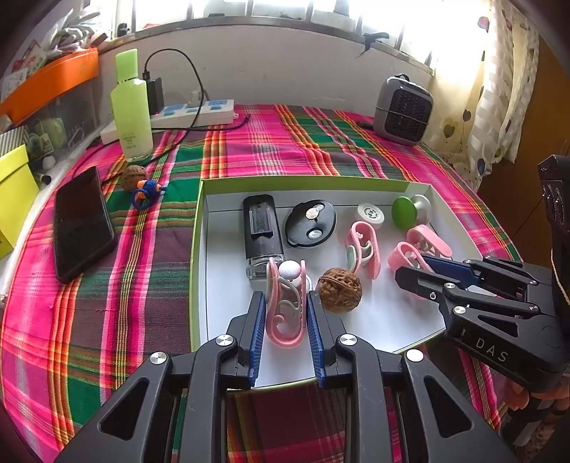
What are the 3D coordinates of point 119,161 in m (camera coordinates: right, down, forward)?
(-0.232, -0.113, 0.229)

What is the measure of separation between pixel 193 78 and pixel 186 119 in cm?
20.9

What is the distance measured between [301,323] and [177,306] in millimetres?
82

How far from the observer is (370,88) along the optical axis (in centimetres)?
46.9

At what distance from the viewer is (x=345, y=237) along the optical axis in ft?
0.600

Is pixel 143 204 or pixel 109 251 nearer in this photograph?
pixel 109 251

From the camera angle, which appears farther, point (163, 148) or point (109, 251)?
point (163, 148)

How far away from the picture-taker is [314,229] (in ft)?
0.527

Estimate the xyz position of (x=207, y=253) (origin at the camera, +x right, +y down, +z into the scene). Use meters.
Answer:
(-0.057, 0.009, 0.155)

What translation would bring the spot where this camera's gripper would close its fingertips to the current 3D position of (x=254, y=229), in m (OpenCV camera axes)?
(-0.020, -0.043, 0.018)

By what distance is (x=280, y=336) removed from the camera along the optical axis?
4.32 inches

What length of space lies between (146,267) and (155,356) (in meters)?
0.099

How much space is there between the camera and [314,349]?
8.3 centimetres

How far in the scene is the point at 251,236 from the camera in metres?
0.146

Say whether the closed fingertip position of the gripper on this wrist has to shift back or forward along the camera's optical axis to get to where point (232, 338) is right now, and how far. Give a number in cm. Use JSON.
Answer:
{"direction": "back", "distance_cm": 5.2}

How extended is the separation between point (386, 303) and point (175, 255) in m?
0.162

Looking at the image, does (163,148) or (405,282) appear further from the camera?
(163,148)

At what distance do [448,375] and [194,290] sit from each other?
0.626 feet

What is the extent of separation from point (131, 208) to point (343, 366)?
21.7 centimetres

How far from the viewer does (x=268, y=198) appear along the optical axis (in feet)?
0.560

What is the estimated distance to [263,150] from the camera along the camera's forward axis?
254mm

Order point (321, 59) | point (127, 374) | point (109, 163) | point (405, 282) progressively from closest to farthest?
point (127, 374)
point (405, 282)
point (109, 163)
point (321, 59)

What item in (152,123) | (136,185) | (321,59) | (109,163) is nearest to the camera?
(136,185)

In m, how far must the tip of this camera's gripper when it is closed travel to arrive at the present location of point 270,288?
0.019

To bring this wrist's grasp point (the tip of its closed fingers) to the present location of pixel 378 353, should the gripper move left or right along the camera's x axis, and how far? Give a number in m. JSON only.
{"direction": "right", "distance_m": 0.037}

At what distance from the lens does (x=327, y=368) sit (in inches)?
2.67

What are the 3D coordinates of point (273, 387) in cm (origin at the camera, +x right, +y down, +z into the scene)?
(-0.5, 6.2, 7.9)
